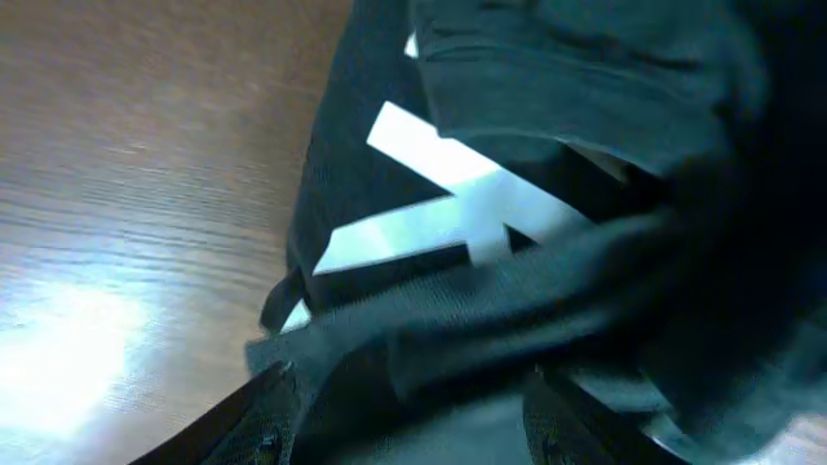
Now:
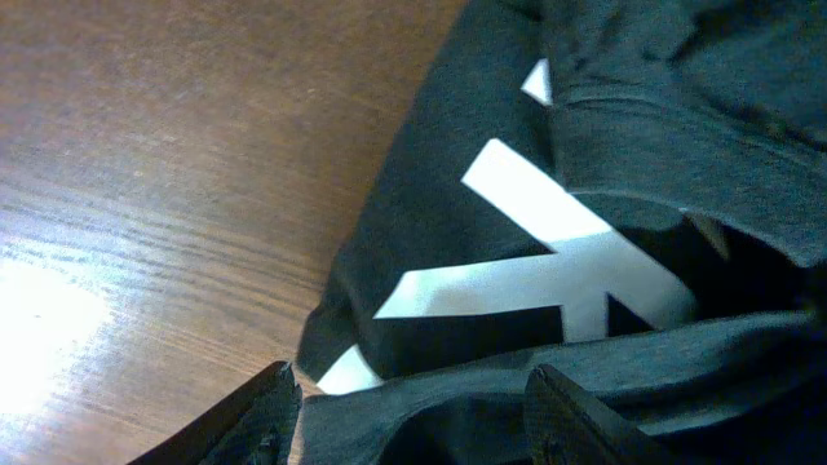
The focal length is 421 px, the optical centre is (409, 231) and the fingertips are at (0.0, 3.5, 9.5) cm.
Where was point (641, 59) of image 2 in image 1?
[480, 9]
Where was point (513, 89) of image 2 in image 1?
[396, 55]
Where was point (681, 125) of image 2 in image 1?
[523, 62]
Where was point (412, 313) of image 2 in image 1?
[342, 264]
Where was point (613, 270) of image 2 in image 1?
[506, 203]
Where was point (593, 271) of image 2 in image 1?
[489, 206]
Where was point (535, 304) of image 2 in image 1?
[443, 241]
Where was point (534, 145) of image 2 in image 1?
[419, 101]
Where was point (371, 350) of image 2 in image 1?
[313, 300]
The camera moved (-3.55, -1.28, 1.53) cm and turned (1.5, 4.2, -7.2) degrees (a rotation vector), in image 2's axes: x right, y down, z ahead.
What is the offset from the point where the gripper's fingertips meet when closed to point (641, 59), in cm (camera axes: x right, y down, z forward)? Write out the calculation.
Match in image 1: (480, 9)
Lens distortion: small
Without the rotation = (480, 9) rotated by (-1.5, -4.2, 7.2) degrees = (474, 34)
Parallax in x = 474 - 641 = -167 px
Pixels from centre = 474 - 409 = 65 px
Depth = (focal length × move right - pixels from centre × move ahead) / parallax = (421 × (-3.55) - 65 × 1.53) / (-167) = (-1494.55 - 99.45) / (-167) = -1594 / (-167) = 9.5 cm
Right of the camera = (x - centre x) × depth / focal length = (641 - 409) × 9.5 / 421 = 5.2 cm
Down from the camera = (y - centre y) × depth / focal length = (59 - 231) × 9.5 / 421 = -3.9 cm
From the fingertips = (right, down, depth) - fingertips = (5.2, -3.9, 9.5) - (0.0, 3.5, 9.5) = (5.2, -7.4, 0.0) cm
Would the fingertips close on that exact spot? no
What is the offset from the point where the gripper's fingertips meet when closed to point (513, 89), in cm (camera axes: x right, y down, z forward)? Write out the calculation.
Match in image 1: (396, 55)
Lens distortion: small
Without the rotation = (396, 55) rotated by (-1.5, -4.2, 7.2) degrees = (387, 65)
Parallax in x = 387 - 513 = -126 px
Pixels from centre = 387 - 409 = -22 px
Depth = (focal length × move right - pixels from centre × move ahead) / parallax = (421 × (-3.55) - (-22) × 1.53) / (-126) = (-1494.55 - (-33.66)) / (-126) = -1460.89 / (-126) = 11.6 cm
Right of the camera = (x - centre x) × depth / focal length = (513 - 409) × 11.6 / 421 = 2.9 cm
Down from the camera = (y - centre y) × depth / focal length = (89 - 231) × 11.6 / 421 = -3.9 cm
From the fingertips = (right, down, depth) - fingertips = (2.9, -3.9, 11.6) - (0.0, 3.5, 9.5) = (2.9, -7.4, 2.1) cm
Would the fingertips close on that exact spot? no
